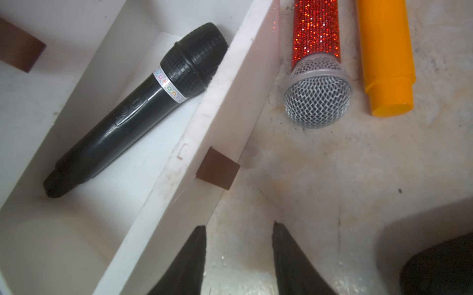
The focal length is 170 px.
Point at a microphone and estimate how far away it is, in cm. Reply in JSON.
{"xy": [183, 75], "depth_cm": 15.6}
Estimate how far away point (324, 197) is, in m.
0.14
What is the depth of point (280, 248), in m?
0.08
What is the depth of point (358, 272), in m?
0.12
